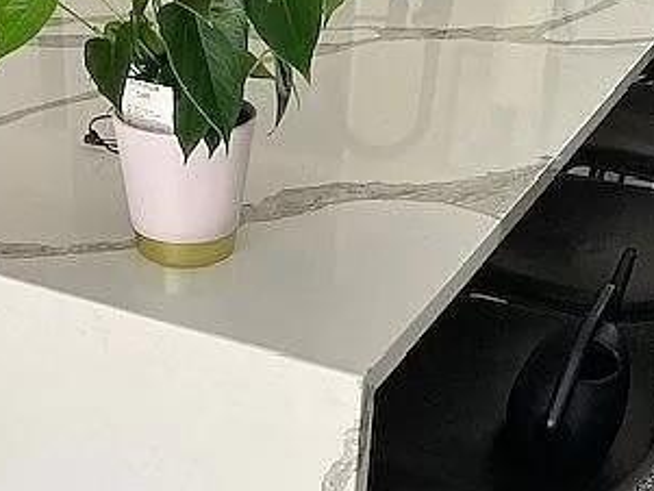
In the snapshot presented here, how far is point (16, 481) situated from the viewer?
1.09m

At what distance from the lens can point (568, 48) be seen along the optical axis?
184 cm

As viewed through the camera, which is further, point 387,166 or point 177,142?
point 387,166

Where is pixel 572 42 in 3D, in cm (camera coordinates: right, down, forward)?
(38, -32, 188)

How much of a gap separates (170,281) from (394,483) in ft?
1.27

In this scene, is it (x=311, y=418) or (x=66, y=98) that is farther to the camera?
(x=66, y=98)

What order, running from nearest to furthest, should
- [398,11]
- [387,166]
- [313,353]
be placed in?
[313,353] → [387,166] → [398,11]

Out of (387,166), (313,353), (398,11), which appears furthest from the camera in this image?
(398,11)

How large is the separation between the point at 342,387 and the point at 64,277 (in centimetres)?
29

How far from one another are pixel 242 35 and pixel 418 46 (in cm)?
96

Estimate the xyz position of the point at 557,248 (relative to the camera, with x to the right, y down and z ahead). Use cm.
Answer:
(36, 1, 186)

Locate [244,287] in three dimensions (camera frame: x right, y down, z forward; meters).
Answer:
(-0.07, 0.04, 1.00)

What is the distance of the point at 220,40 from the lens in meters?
0.86

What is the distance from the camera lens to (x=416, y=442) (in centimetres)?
132

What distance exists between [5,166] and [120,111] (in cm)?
35

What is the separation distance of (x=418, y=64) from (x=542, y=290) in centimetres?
38

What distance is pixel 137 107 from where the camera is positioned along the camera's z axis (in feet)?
3.08

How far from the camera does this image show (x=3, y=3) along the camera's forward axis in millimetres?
863

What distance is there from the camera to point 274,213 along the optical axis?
3.78 ft

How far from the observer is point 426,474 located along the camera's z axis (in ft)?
4.11

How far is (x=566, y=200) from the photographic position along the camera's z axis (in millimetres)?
2006

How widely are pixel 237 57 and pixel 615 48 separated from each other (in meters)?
1.12

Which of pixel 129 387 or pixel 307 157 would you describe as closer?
pixel 129 387
